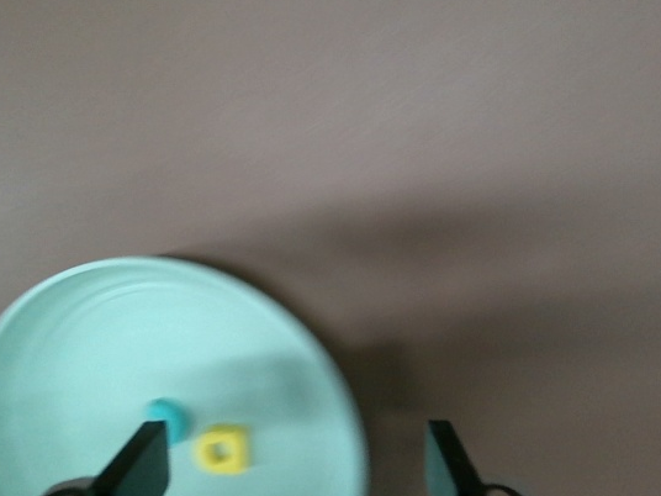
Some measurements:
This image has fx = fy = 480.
**does the point at x=615, y=37 sit closer to the lens than the point at x=70, y=26 does
Yes or no?**
Yes

**Compute the depth of the point at x=628, y=198 in camera coordinates. Give it in mm. No need to be exact.**
Approx. 199 mm

**What's the distance from my viewpoint to the point at x=454, y=195? Give it in mm. No need to be exact.**
Approx. 208 mm

